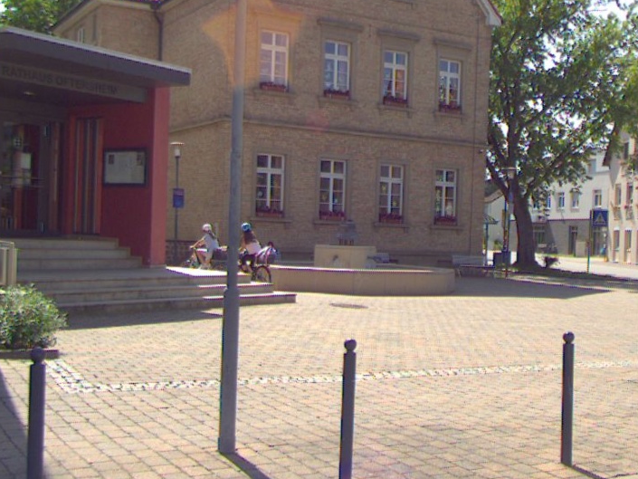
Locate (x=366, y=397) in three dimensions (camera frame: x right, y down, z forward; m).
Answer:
(0.44, 1.38, 8.12)

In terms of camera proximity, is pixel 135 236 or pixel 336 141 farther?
pixel 336 141

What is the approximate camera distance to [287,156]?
31157 millimetres

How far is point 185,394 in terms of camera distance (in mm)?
7848

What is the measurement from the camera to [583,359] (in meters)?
10.9

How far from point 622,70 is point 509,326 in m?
29.2

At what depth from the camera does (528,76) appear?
3954cm

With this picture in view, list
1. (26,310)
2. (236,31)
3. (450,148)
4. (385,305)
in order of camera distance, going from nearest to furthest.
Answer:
1. (236,31)
2. (26,310)
3. (385,305)
4. (450,148)

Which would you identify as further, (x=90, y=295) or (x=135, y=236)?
(x=135, y=236)

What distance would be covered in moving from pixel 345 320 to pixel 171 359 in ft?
15.0

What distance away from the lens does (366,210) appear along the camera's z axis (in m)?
32.7

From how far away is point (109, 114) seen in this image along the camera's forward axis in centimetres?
1835

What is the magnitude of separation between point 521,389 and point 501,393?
16.2 inches

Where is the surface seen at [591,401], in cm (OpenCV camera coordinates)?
(254, 145, 820)

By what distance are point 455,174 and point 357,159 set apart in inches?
175

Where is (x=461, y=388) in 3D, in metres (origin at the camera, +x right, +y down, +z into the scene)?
(1.40, 1.41, 8.67)

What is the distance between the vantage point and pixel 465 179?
34988 mm

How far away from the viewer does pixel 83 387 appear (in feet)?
25.8

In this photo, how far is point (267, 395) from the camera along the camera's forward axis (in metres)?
8.12

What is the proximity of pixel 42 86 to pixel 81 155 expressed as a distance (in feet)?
5.14

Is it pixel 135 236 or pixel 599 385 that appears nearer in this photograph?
pixel 599 385

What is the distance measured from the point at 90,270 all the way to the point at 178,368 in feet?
19.8

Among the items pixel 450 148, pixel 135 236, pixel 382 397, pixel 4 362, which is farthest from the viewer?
pixel 450 148
